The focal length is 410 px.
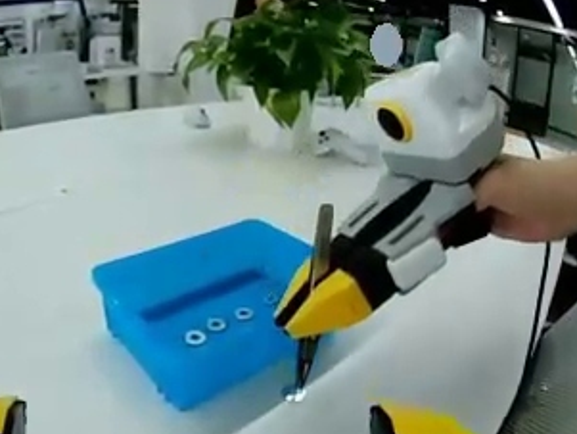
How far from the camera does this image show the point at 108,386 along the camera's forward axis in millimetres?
234

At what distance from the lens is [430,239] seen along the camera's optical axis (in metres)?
0.210

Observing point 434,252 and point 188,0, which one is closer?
point 434,252

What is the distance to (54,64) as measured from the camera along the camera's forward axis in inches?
57.88

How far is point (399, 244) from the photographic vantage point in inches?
8.53

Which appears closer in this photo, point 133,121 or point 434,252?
point 434,252

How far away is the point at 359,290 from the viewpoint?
0.215 m

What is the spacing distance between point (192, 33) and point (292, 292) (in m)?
2.864

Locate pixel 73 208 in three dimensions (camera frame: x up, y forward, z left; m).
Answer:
(0.011, 0.478, 0.279)

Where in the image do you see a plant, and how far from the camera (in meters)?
[286,56], 0.647 meters

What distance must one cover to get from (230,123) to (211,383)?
0.858 m

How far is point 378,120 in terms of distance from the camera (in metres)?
0.242

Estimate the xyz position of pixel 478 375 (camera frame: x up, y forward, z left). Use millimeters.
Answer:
(-124, 284, -158)

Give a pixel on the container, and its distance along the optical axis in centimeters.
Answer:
(209, 321), 30.7 centimeters

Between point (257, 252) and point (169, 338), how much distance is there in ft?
0.410

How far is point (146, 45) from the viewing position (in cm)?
308.3

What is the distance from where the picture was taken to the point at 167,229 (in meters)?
0.456

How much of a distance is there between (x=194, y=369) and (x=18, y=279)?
229 mm

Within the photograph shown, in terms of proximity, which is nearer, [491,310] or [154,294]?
[154,294]
